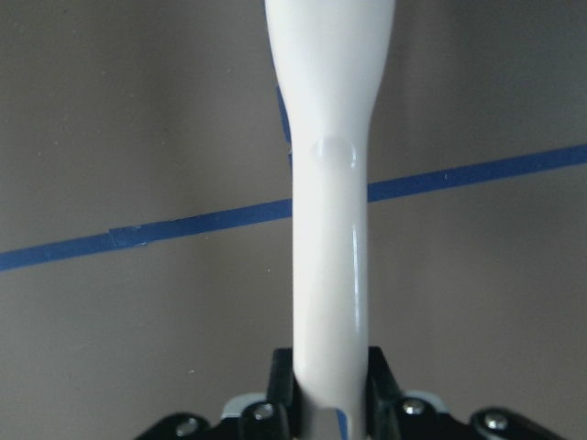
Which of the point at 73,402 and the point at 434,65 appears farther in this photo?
the point at 73,402

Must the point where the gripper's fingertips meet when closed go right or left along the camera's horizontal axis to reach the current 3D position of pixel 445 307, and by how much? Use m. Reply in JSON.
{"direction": "right", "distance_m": 0.072}

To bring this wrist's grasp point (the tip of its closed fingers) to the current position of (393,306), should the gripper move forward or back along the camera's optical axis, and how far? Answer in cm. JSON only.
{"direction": "forward", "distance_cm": 7.7}

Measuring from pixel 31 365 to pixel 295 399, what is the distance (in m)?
0.19

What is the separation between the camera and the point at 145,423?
259 mm

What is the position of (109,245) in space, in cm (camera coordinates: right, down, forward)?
(-9.8, 1.5, 21.9)

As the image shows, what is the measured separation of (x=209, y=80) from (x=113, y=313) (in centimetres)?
13.7

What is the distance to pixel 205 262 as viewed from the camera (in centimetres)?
22.4

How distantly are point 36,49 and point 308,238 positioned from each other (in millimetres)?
154

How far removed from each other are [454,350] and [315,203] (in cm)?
16.5

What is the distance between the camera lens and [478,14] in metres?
0.19

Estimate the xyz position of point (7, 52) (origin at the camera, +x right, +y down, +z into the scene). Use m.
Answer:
(-0.130, -0.073, 0.187)

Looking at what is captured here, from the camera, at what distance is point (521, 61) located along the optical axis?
19.6cm

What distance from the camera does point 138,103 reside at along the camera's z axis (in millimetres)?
196

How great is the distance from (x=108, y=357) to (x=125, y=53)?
0.17 meters

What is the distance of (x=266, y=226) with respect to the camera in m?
0.22

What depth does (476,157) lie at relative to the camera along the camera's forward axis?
0.691 ft

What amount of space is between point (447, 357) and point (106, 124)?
224 mm

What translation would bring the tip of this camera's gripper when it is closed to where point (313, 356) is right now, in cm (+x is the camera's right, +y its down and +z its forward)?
(-0.6, -1.5, -2.4)

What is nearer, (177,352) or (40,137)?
(40,137)

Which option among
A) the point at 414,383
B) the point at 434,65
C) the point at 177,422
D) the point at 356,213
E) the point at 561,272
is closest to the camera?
the point at 177,422

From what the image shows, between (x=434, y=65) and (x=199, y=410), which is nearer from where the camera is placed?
(x=434, y=65)

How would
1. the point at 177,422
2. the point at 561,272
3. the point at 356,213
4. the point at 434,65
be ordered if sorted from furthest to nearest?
the point at 561,272
the point at 434,65
the point at 356,213
the point at 177,422

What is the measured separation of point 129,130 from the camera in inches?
7.89

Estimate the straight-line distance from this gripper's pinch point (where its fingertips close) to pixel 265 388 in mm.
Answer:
106

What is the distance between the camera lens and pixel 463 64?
0.20 metres

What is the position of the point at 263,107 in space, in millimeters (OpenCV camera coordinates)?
(-16, -51, 198)
